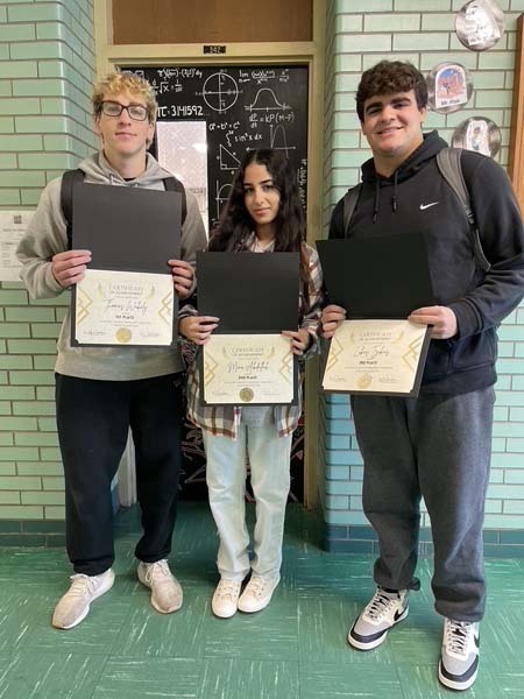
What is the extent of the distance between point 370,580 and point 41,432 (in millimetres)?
1547

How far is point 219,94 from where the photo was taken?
101 inches

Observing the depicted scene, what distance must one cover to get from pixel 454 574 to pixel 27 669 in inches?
54.0

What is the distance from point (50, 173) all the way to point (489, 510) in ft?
7.73

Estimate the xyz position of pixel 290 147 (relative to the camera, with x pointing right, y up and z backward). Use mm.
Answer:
(136, 961, -2580)

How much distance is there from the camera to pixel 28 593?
210 centimetres

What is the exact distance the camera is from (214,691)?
162cm

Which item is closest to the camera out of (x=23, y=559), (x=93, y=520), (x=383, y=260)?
(x=383, y=260)

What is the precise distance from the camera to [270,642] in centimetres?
181

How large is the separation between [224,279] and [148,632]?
4.05 ft

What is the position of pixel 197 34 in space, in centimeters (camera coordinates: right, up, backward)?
(-30, 145, -251)

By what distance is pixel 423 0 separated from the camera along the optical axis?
207 centimetres

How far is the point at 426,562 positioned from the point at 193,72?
8.01ft

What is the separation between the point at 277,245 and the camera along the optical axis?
5.89 ft

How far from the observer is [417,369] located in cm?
153

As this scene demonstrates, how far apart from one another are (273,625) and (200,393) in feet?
2.83

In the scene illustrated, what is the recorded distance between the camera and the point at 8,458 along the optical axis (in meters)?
2.44

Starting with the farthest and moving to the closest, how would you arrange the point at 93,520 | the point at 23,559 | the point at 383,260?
the point at 23,559 → the point at 93,520 → the point at 383,260

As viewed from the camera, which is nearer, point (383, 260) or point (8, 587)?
point (383, 260)

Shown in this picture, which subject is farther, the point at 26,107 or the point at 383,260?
the point at 26,107

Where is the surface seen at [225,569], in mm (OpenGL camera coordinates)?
(-136, -812, -2008)

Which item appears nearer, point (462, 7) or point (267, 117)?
point (462, 7)

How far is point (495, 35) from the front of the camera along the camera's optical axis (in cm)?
208
